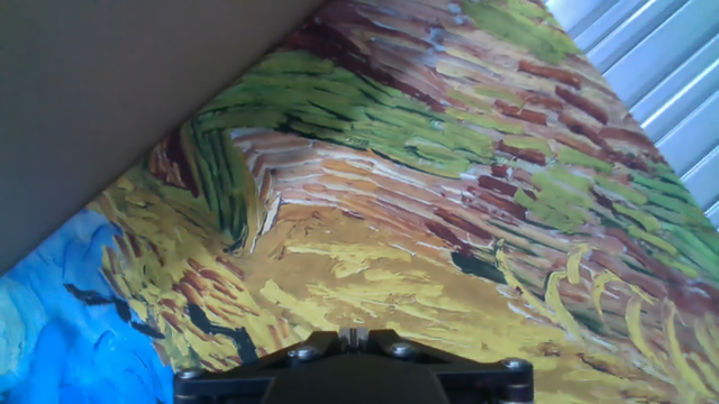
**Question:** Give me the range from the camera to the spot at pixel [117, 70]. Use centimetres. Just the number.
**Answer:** 34.6

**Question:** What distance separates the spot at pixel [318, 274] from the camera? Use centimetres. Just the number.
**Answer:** 43.6

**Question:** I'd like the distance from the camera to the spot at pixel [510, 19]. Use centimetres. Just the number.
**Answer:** 43.4

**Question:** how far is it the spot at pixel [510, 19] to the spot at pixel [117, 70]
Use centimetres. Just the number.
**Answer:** 31.2

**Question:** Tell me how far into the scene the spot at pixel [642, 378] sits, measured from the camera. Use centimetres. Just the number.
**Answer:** 46.0

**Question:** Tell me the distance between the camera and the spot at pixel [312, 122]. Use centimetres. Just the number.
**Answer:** 42.9

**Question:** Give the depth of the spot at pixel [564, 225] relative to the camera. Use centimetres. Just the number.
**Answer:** 44.7

